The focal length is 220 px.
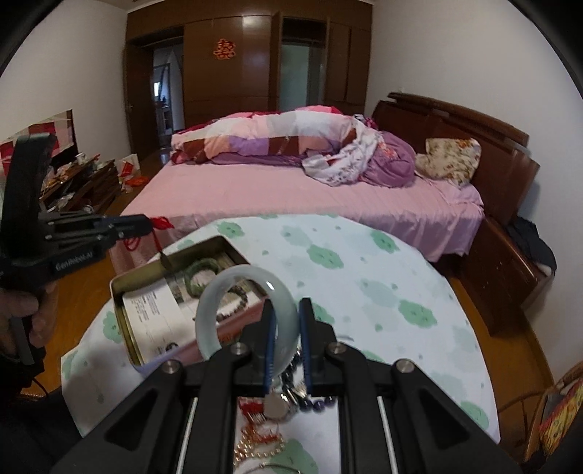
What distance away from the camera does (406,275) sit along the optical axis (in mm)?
348

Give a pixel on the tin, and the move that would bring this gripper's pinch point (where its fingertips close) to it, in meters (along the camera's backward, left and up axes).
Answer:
(122, 289), offset (-0.143, 0.249, -0.026)

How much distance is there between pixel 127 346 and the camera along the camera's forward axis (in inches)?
7.57

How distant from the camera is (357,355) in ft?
0.226

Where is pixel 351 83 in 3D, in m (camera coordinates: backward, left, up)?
(-2.502, -0.985, 2.425)

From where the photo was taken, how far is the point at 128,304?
0.876 feet

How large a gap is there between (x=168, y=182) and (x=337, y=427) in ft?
3.884

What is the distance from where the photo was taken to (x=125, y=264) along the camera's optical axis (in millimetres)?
801

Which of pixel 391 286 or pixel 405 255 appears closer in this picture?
pixel 391 286

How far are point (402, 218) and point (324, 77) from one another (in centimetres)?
263.7

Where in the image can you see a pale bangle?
(215, 292)

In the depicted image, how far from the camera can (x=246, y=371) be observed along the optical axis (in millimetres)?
67

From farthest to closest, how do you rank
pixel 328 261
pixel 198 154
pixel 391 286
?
pixel 198 154 → pixel 328 261 → pixel 391 286

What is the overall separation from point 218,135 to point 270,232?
0.953 m

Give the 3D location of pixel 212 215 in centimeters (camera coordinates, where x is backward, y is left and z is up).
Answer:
(-78.2, 26.2, 12.2)

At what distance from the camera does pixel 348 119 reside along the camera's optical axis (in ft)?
3.439

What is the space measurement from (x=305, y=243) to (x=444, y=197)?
3.621 feet

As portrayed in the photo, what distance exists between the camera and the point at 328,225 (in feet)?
1.489

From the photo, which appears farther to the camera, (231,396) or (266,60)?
(266,60)
